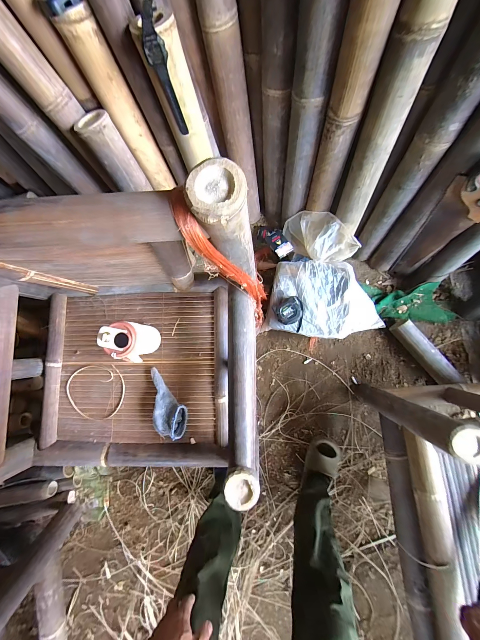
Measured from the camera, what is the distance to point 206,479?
0.93 meters

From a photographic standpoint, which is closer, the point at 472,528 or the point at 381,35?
the point at 381,35

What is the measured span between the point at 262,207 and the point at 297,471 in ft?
3.34

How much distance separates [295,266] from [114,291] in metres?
0.58

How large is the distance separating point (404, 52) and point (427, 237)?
0.48 meters

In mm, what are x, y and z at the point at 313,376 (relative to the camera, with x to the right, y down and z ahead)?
(282, 217, 951)

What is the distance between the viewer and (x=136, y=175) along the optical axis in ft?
2.17

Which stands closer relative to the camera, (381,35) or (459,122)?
(381,35)

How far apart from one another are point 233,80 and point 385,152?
389 mm

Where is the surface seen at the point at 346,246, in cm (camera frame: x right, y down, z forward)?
(36.9, -25.3, 85.7)

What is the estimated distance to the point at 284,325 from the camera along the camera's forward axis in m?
0.87

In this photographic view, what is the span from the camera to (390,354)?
3.123 ft

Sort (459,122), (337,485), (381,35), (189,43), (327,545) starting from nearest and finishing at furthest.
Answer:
(381,35)
(459,122)
(189,43)
(327,545)
(337,485)

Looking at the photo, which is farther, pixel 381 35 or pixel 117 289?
pixel 117 289

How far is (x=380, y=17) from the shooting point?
390 mm

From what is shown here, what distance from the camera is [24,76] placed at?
514mm

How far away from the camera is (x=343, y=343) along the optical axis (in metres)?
0.96

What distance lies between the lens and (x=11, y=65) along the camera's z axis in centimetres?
49.9

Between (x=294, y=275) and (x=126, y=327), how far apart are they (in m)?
0.57

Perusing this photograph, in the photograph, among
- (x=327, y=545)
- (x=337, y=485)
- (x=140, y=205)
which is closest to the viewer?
(x=140, y=205)

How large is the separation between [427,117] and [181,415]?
86.2cm

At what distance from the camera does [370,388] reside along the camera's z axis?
2.805ft

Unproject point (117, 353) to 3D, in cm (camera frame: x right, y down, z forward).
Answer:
(-25.8, 7.1, 52.0)
